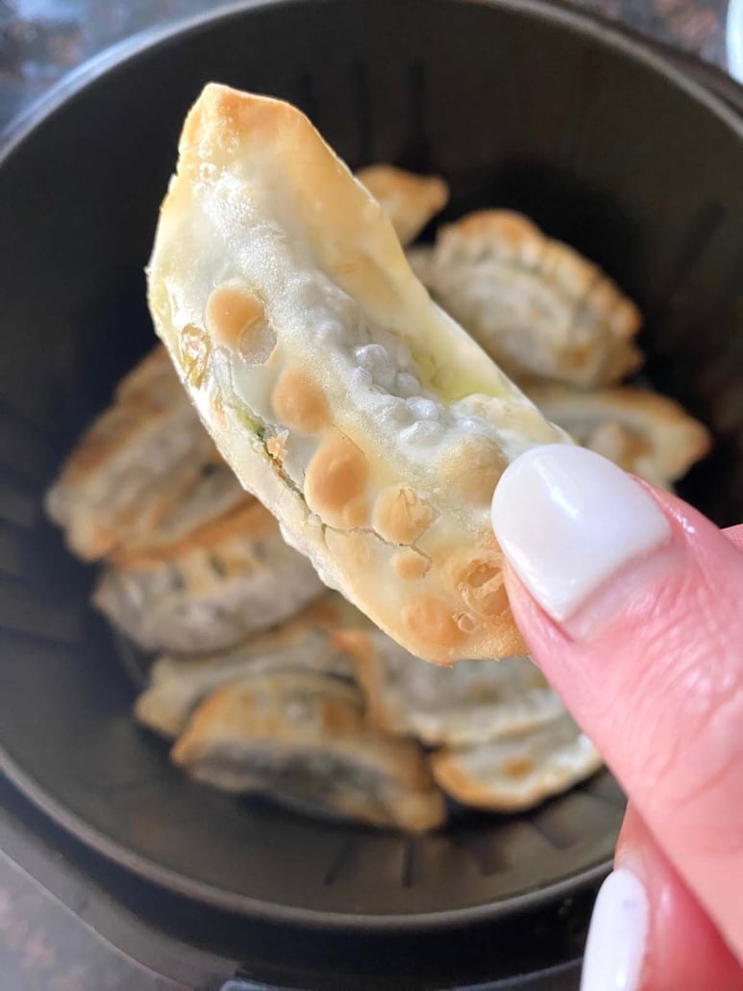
(1) How long is the dumpling wrapper at <339, 377>, as best you can tell? (Unit: centimeters)
Solution: I make the dumpling wrapper at <339, 377> about 6.9 cm.
(2) Would you mind estimating how wide the dumpling wrapper at <339, 377> is? (Unit: centimeters)
Solution: It's about 2.9 cm across.
